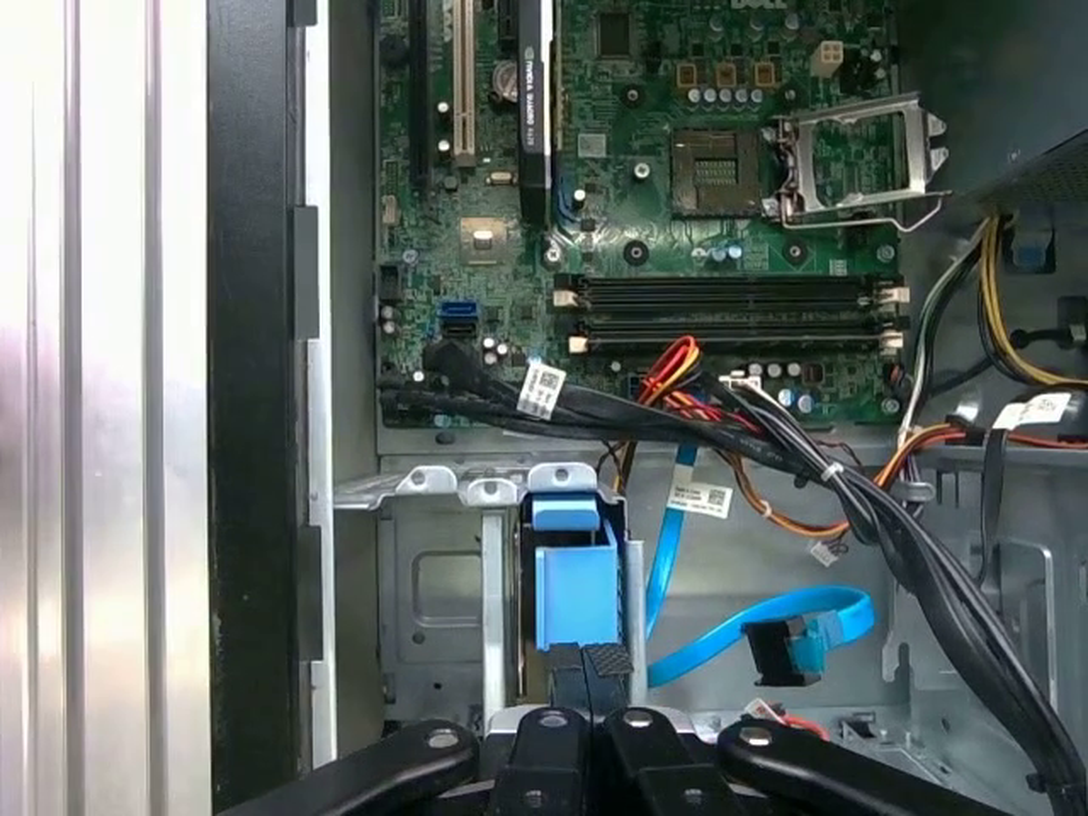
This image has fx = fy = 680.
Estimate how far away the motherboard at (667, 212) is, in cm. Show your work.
True span ~ 22.7 cm
Opposite edges: (379, 212), (876, 212)
Span in pixels = 876 - 379 = 497 px
Depth = focal length * true span / span in pixels = 680 * 22.7 / 497 = 31.1 cm
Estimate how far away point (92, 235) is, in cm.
32.9
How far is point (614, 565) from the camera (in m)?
0.173
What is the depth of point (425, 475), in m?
0.170
